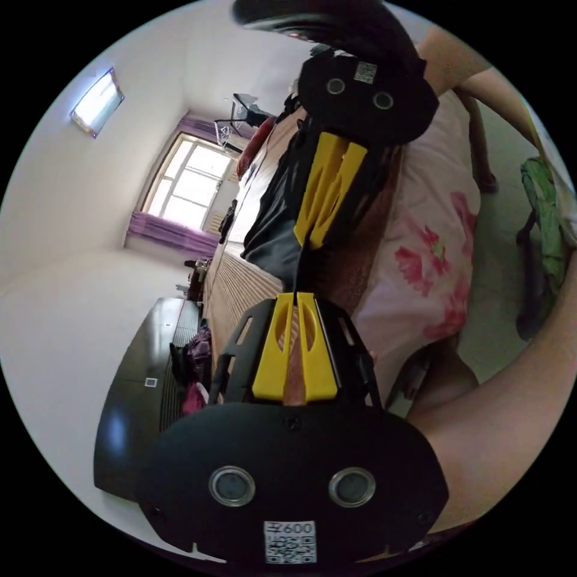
1. depth of pixel (180, 190)
Answer in m. A rough figure will do. Reply in plain English.
The z-distance from the camera to pixel (180, 190) is 4.3 meters.
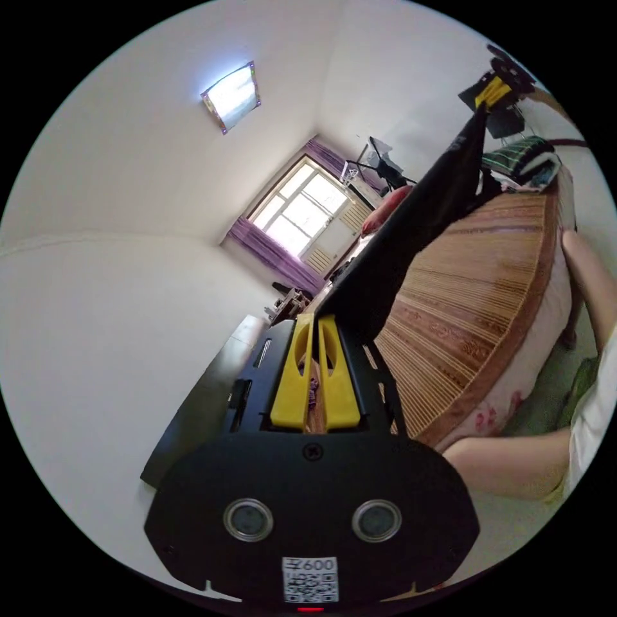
2. depth of pixel (228, 238)
Answer in m. A rough figure will do. Reply in plain English.
The z-distance from the camera to pixel (228, 238) is 5.5 meters.
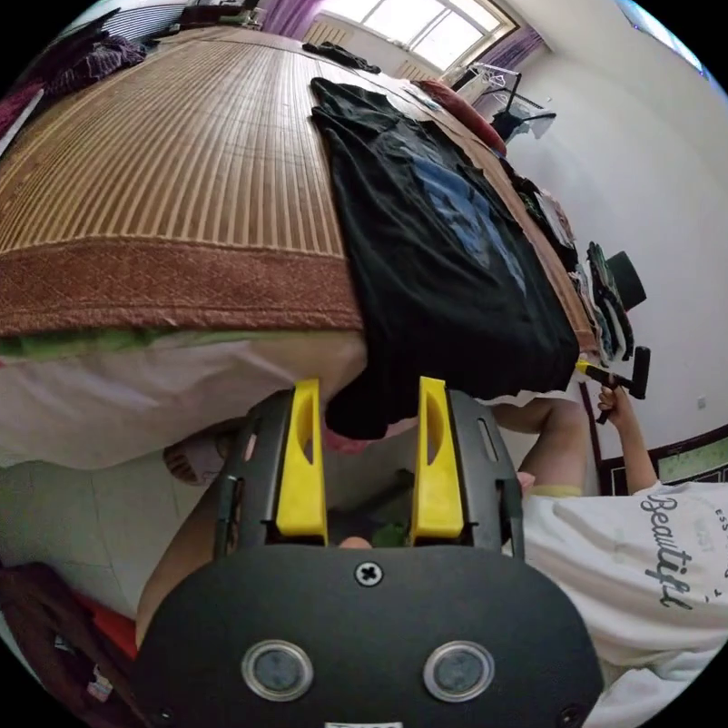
3. depth of pixel (582, 271)
Answer in m. A rough figure will do. Reply in plain English.
The z-distance from the camera to pixel (582, 271) is 1.1 meters.
